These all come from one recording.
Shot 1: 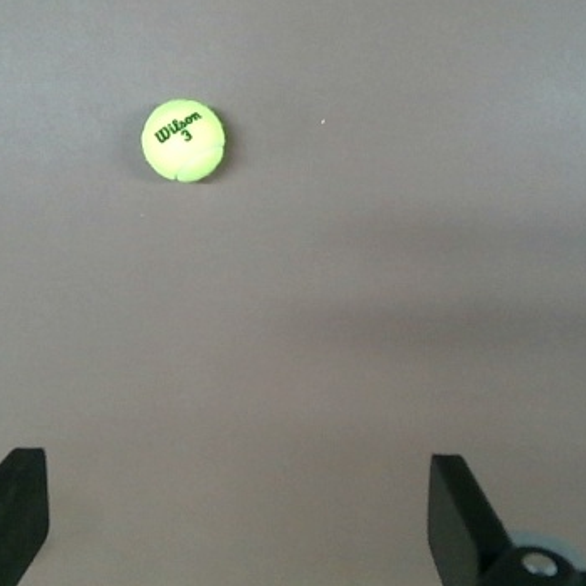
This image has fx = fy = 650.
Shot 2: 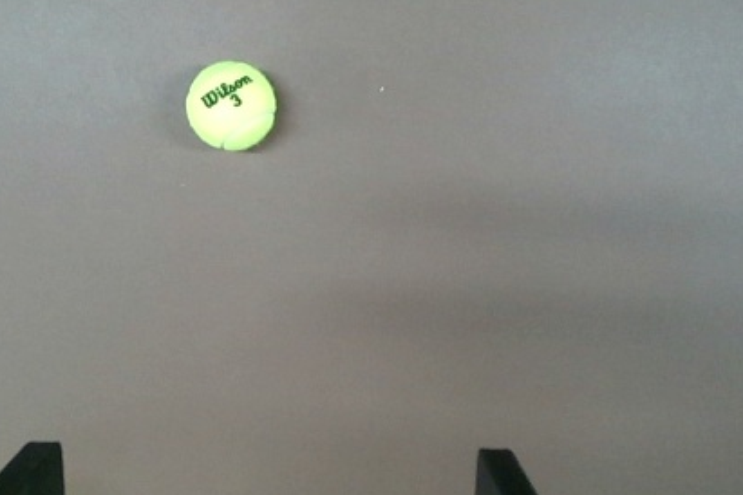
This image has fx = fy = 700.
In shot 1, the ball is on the left.
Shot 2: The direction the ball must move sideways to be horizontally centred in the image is right.
